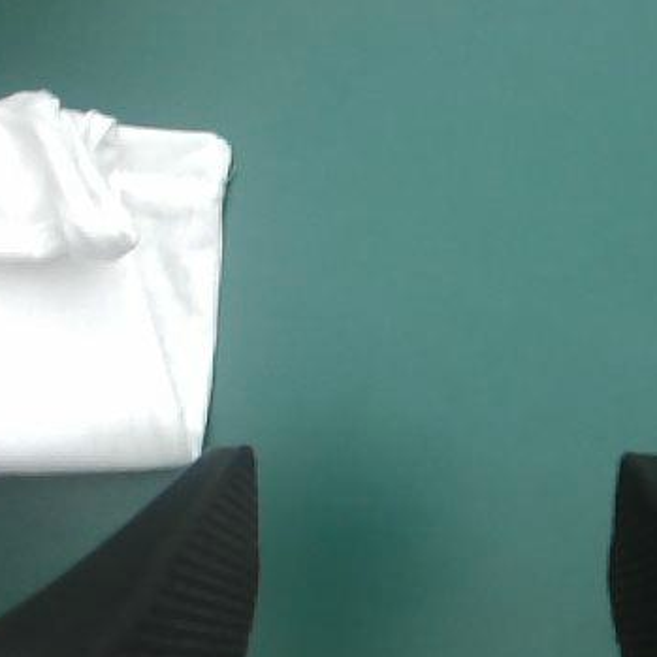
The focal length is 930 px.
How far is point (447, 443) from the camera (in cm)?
32.4
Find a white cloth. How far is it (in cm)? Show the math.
Position in the image: (23, 249)
Edges: (27, 93), (27, 471)
Span in the image = 471 - 93 = 378 px
True span: about 13.1 cm
Depth = focal length * true span / span in the image = 930 * 13.1 / 378 = 32.2 cm
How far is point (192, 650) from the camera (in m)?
0.094
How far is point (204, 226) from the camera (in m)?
0.329
